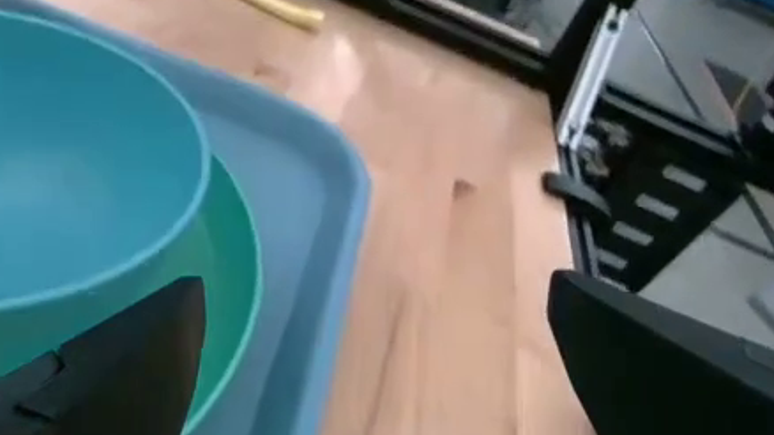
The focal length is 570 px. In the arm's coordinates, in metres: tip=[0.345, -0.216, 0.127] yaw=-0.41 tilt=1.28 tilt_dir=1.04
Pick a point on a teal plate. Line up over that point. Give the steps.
Teal plate: at (230, 292)
Spot straight below the gripper: below the image
Error right in the image ~ -0.007 m
Error up in the image ~ 0.085 m
Image right, in the arm's axes = (cos(yaw), sin(yaw)) = (cos(-0.41), sin(-0.41)) = (0.917, -0.399)
Image up, in the arm's axes = (-sin(yaw), cos(yaw)) = (0.399, 0.917)
Move = error right * image right + error up * image up = -0.007 * (0.917, -0.399) + 0.085 * (0.399, 0.917) = (0.027, 0.081) m
Goal = tip + move = (0.345, -0.216) + (0.027, 0.081) = (0.372, -0.135) m
Length of the move = sqrt(0.027**2 + 0.081**2) = 0.085 m
Lined up to begin with (within 0.02 m)? 0.085 >= 0.02, so no
